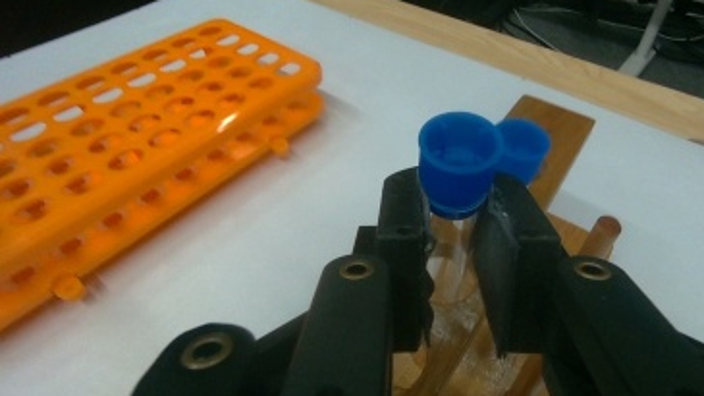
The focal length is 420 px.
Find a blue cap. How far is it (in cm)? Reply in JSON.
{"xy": [461, 140], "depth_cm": 7.4}
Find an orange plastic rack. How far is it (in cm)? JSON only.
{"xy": [132, 136], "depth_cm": 23.4}
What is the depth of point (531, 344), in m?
0.079
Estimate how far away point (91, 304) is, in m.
0.217
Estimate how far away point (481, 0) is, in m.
1.509
